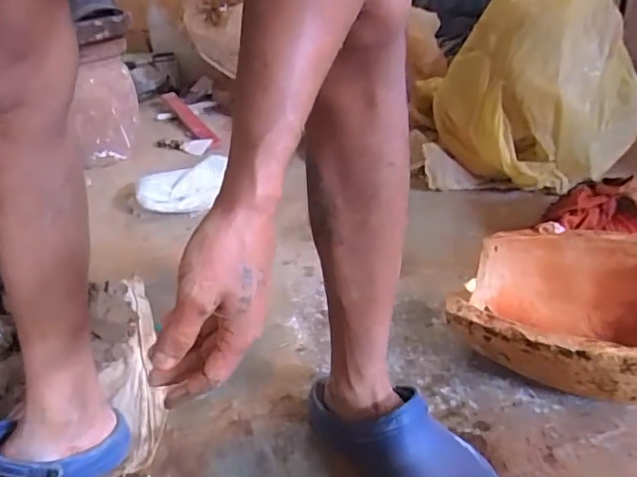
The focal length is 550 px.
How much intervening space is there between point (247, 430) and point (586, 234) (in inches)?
21.59

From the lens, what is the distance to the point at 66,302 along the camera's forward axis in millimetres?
571

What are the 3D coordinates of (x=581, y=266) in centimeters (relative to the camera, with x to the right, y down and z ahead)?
(37.5, 4.5, 83.5)

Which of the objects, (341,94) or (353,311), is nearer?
(341,94)

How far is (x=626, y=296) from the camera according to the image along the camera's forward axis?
0.82 m

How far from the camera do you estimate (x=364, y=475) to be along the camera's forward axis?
597 millimetres

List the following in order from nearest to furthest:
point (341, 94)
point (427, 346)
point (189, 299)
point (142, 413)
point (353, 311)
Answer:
point (189, 299)
point (341, 94)
point (353, 311)
point (142, 413)
point (427, 346)

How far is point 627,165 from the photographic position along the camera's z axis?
1.29 m

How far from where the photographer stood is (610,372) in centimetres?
59.5

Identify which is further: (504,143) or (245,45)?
(504,143)

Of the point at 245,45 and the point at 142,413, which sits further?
the point at 142,413

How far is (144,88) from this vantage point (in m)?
2.22

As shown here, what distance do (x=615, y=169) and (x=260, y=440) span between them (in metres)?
1.05

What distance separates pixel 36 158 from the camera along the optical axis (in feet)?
1.71

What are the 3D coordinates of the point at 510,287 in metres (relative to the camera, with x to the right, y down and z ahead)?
(0.281, 0.077, 0.847)

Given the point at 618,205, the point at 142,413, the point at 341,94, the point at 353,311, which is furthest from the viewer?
the point at 618,205

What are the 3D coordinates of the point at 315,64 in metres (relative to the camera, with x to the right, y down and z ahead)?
(-0.004, -0.108, 0.359)

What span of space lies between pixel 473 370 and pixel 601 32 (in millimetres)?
742

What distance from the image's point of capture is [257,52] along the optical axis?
35.3 cm

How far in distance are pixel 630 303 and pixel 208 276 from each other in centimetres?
69.7

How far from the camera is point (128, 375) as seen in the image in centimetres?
79.4

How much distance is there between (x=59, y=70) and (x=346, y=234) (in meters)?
0.30

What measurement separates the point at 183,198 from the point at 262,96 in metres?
0.97
